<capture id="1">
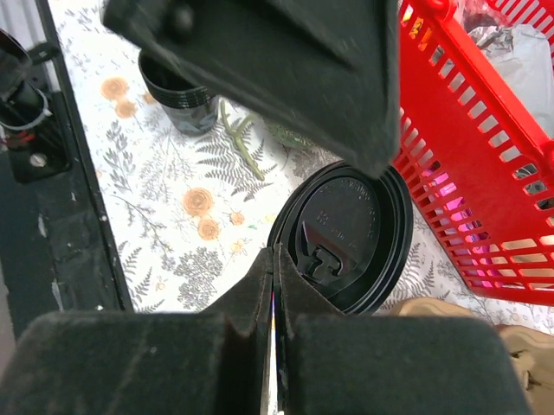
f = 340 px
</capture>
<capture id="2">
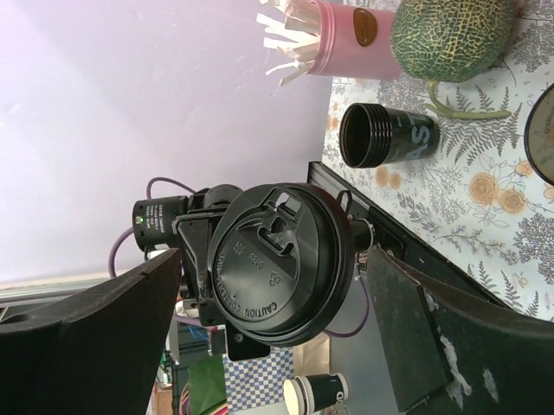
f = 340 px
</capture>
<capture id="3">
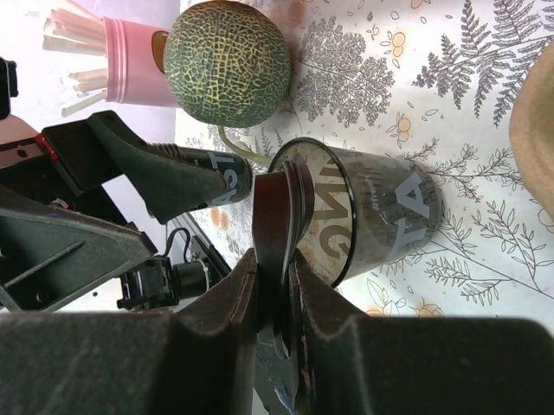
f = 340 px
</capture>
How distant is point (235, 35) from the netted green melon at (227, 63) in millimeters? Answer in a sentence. The netted green melon at (227, 63) and point (235, 35) sit about 23 millimetres from each other.
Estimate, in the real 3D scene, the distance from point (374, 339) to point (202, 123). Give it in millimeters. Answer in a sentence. The distance from point (374, 339) to point (202, 123) is 597 millimetres.
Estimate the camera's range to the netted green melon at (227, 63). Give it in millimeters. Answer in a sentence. In this image, the depth of the netted green melon at (227, 63) is roughly 279 millimetres.
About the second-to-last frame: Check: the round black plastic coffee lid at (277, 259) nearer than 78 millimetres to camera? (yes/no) no
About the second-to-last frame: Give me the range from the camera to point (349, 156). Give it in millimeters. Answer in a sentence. Looking through the camera, point (349, 156) is about 504 millimetres away.
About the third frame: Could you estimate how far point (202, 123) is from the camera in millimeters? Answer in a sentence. The camera is separated from point (202, 123) by 589 millimetres.
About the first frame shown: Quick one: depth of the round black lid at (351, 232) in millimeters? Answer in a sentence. The range from the camera to the round black lid at (351, 232) is 181 millimetres.
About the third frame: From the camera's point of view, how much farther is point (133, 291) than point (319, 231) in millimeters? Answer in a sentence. The front-to-back separation from point (319, 231) back to point (133, 291) is 328 millimetres.
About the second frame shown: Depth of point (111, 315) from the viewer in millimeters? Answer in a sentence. Point (111, 315) has a depth from the camera of 87 millimetres.
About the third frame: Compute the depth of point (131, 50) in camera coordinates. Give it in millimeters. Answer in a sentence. Relative to the camera, point (131, 50) sits at a depth of 409 millimetres.
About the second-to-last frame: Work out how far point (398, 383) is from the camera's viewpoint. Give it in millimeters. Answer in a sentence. The distance from the camera to point (398, 383) is 111 millimetres.
